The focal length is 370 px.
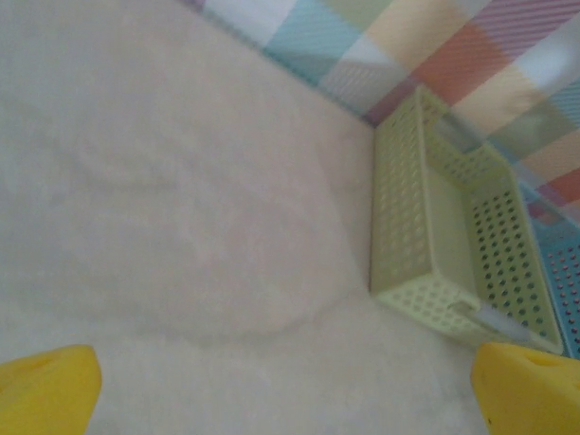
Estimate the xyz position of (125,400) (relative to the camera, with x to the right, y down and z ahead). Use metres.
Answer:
(-0.096, 0.107, 0.212)

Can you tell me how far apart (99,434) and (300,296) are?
0.579 feet

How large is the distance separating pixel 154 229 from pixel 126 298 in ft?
0.179

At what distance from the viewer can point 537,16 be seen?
1.413ft

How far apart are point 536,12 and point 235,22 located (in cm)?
34.7

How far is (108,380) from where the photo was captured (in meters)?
0.211

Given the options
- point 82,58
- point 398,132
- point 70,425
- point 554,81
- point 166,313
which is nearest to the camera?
point 70,425

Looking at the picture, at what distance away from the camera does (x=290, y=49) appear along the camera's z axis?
479mm

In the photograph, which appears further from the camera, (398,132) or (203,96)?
(398,132)

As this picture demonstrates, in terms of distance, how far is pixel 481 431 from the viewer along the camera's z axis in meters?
0.384

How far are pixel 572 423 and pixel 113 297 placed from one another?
23.4cm

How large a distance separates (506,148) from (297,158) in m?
0.389

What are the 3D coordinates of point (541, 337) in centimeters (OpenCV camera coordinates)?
(25.7, 12.3, 38.0)

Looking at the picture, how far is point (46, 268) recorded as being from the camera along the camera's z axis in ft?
0.715

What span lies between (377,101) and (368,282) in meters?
0.282

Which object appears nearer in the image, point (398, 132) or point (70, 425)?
point (70, 425)

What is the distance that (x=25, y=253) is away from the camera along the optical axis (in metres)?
0.215

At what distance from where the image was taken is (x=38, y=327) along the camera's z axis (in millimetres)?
203

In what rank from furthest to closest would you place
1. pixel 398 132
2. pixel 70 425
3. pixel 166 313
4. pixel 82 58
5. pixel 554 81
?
pixel 554 81 → pixel 398 132 → pixel 82 58 → pixel 166 313 → pixel 70 425

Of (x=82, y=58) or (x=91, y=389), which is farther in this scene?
(x=82, y=58)

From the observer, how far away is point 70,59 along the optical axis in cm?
29.1

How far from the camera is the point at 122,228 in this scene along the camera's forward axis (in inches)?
10.07

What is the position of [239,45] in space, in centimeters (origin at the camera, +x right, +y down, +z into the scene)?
(-5.9, -20.0, 43.2)
